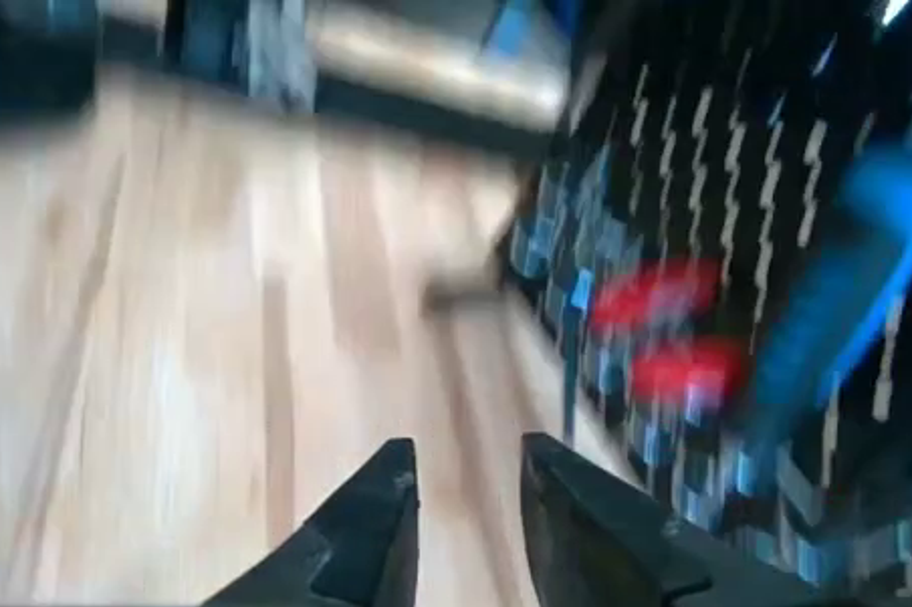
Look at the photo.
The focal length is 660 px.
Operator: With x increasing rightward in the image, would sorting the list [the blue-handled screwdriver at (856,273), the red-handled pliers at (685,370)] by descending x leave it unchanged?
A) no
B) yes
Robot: B)
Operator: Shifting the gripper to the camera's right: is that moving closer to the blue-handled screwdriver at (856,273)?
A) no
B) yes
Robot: B)
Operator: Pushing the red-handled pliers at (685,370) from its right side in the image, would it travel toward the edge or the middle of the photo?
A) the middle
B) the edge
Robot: A)
